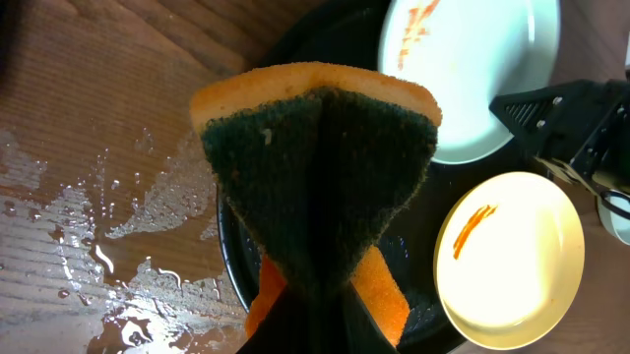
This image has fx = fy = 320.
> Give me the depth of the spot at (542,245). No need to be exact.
Approximately 37 centimetres.
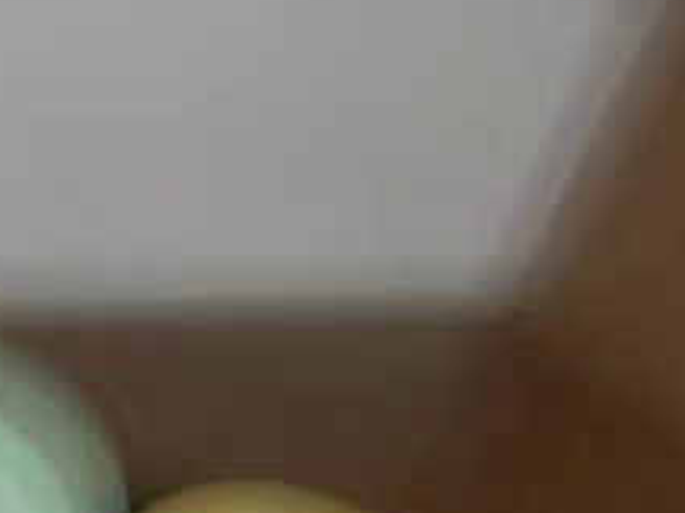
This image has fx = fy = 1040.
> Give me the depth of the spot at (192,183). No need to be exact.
Approximately 84 centimetres.
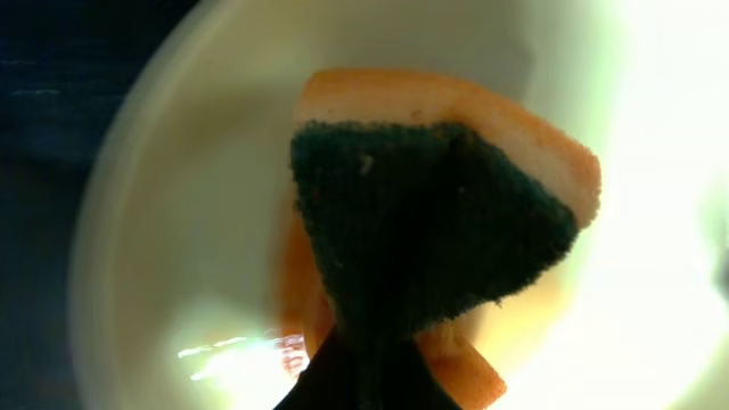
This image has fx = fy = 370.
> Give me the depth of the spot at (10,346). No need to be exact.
Approximately 9 centimetres.
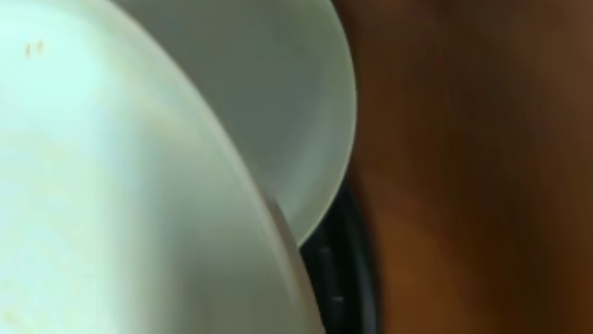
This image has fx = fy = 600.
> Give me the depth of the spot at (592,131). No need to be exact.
Approximately 37 centimetres.
